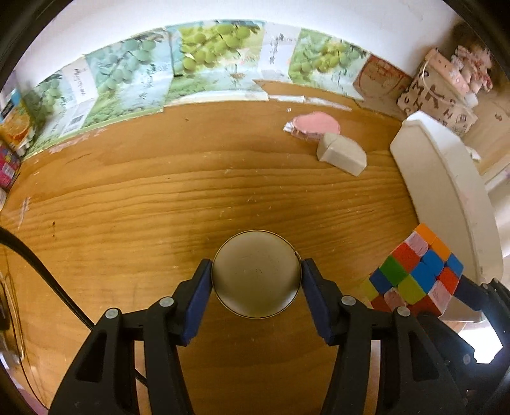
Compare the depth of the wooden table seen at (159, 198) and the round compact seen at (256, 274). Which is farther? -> The wooden table.
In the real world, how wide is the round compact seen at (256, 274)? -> 5.2 cm.
